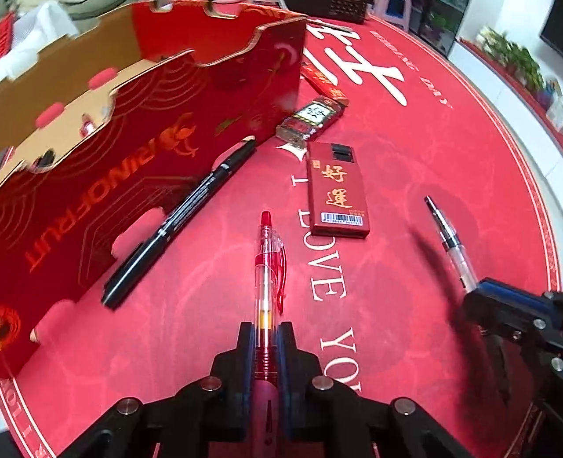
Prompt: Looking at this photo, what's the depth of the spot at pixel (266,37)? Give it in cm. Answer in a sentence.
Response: From where the picture was taken, the spot at pixel (266,37) is about 11.6 centimetres away.

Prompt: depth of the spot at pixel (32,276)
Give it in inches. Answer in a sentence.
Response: Relative to the camera, the spot at pixel (32,276) sits at a depth of 3.3 inches.

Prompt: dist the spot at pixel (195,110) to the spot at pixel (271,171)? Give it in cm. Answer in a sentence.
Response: Measured in 3D, the distance from the spot at pixel (195,110) to the spot at pixel (271,171) is 7.0 centimetres.

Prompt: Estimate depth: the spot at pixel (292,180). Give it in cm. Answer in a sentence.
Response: Measured from the camera, the spot at pixel (292,180) is 17.3 centimetres away.

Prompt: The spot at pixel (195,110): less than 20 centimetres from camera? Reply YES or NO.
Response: YES

